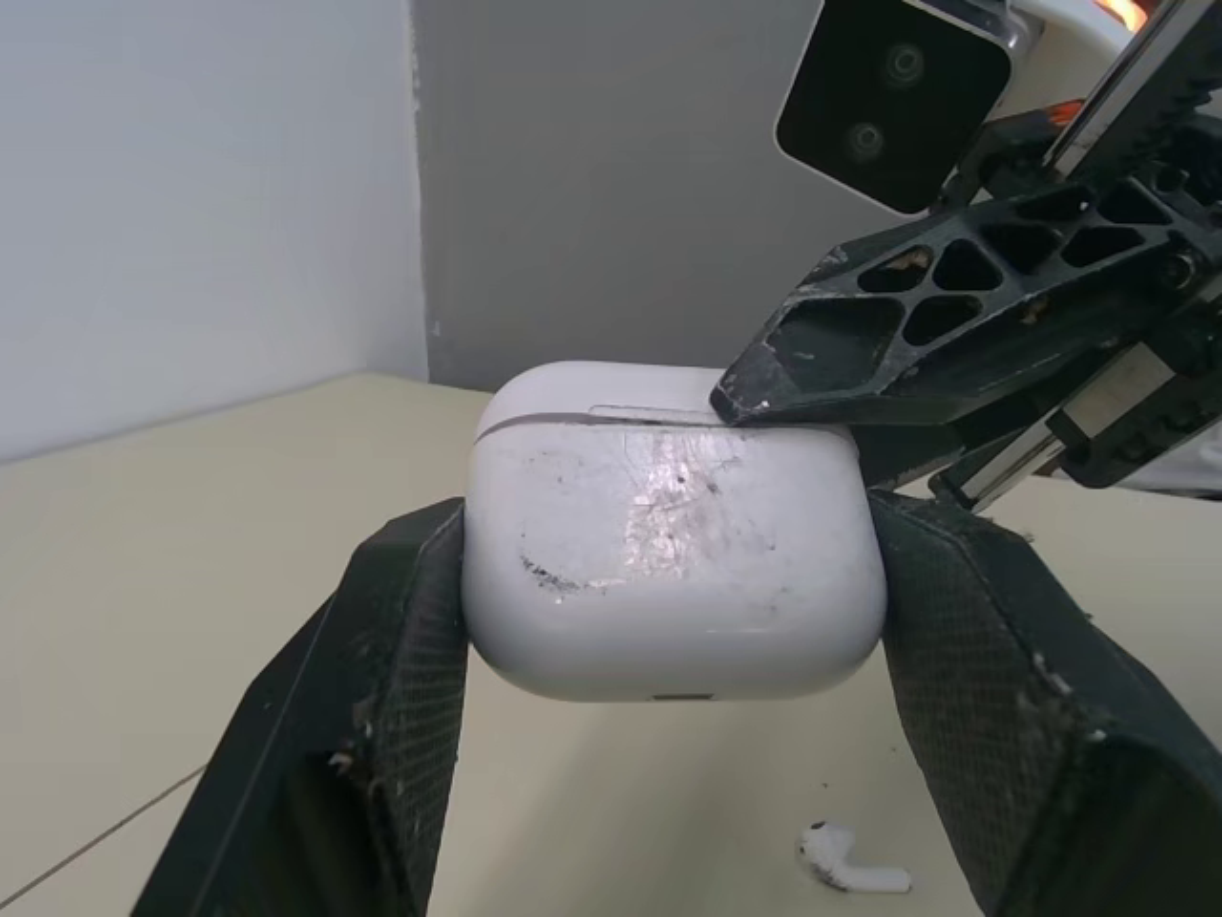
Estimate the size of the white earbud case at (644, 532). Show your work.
Real size ≈ 4.8 cm
Edges: (464, 532), (875, 532)
Size in pixels = 875 - 464 = 411 px
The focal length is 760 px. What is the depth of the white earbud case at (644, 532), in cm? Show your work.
Depth = focal length · real size / size in pixels = 760 · 4.8 / 411 = 8.9 cm
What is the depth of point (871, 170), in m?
0.15
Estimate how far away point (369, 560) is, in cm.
7.8
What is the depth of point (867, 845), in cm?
23.4
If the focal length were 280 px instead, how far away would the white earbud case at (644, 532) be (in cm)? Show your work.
Depth = focal length · real size / size in pixels = 280 · 4.8 / 411 = 3.3 cm
